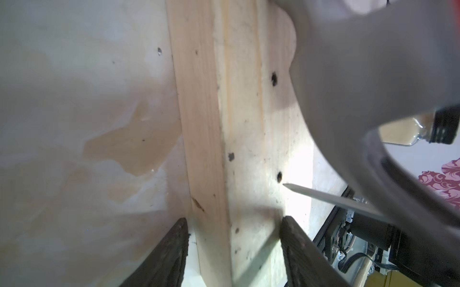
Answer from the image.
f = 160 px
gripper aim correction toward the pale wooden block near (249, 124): Right 0.007 metres / up 0.062 metres
